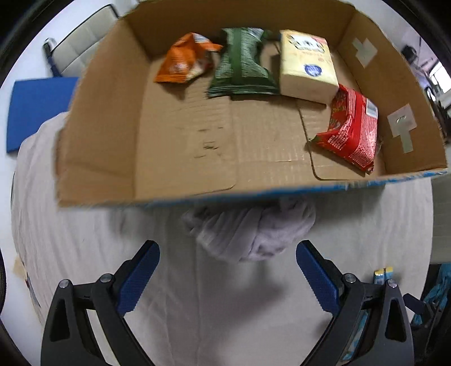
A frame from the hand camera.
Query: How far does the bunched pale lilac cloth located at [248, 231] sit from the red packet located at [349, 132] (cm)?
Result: about 13.7 centimeters
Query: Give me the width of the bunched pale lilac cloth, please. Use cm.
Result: about 5.3 centimeters
